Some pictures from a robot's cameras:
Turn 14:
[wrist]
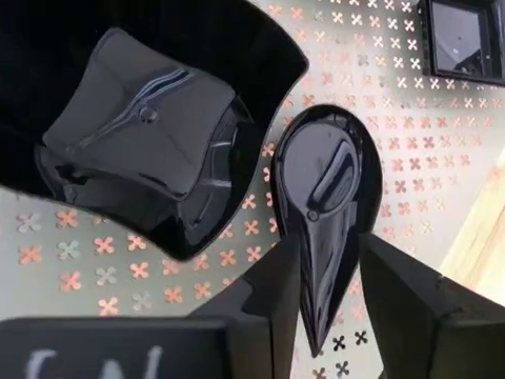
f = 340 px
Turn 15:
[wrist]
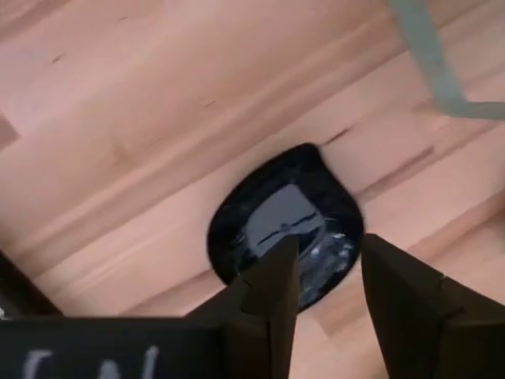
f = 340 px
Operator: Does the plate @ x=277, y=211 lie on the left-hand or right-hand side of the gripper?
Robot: Left
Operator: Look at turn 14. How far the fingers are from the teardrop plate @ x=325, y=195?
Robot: 0.035 meters
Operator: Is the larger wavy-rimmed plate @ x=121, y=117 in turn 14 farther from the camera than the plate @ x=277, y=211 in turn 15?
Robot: No
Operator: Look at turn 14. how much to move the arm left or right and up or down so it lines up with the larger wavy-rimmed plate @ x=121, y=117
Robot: Left 0.073 meters and up 0.040 meters
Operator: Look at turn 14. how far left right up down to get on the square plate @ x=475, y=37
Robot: Right 0.086 meters and up 0.073 meters
